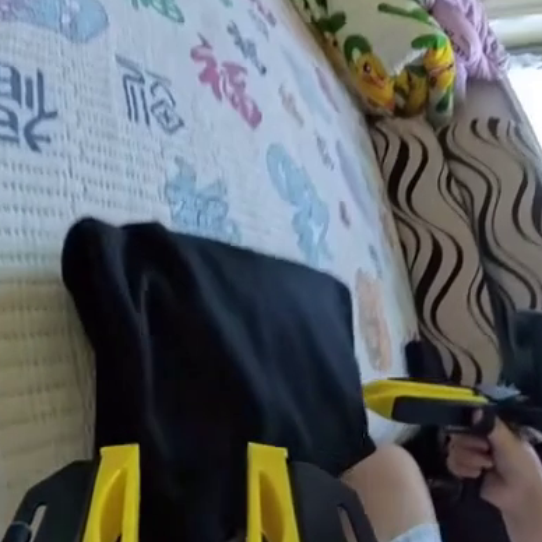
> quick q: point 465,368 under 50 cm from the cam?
No.
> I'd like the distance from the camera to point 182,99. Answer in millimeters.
Approximately 368 mm.
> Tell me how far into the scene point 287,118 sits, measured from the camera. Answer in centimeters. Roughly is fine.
Approximately 60 cm.
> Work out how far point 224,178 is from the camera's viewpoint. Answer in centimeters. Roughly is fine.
Approximately 38 cm.
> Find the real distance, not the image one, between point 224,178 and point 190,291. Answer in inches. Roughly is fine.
Approximately 8 in.
